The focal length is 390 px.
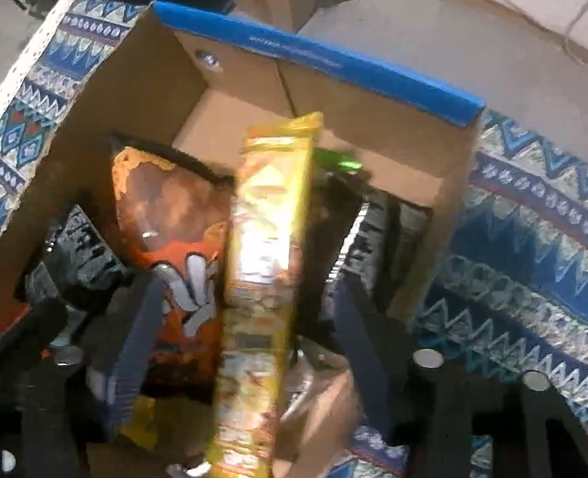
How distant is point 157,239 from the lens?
0.634ft

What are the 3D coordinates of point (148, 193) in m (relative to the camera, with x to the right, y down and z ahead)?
(-0.080, -0.024, 0.203)

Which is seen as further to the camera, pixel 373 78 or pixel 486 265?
pixel 486 265

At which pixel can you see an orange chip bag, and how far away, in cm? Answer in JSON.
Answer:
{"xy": [169, 218], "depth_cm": 20.1}

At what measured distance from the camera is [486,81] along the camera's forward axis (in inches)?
26.15

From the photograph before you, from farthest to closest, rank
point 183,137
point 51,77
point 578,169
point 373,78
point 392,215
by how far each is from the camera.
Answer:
point 51,77 → point 183,137 → point 578,169 → point 392,215 → point 373,78

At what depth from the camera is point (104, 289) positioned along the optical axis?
173 millimetres

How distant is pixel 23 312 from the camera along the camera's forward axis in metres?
0.225

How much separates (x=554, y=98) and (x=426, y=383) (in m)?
0.819

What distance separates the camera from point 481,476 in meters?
0.231

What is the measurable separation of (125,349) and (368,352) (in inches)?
2.29

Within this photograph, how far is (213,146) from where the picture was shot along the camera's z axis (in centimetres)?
31.1

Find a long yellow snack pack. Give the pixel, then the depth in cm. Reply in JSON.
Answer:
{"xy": [263, 276], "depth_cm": 20.3}

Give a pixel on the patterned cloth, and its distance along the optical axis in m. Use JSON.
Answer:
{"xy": [547, 231], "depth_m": 0.246}

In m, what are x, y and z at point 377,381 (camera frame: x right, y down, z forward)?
(0.020, 0.033, 0.084)

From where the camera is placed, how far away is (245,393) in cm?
20.5

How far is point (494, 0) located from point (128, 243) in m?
0.875

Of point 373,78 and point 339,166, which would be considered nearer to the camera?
point 373,78

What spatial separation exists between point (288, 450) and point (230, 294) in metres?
0.138

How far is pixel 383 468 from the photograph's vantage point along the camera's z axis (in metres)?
0.232
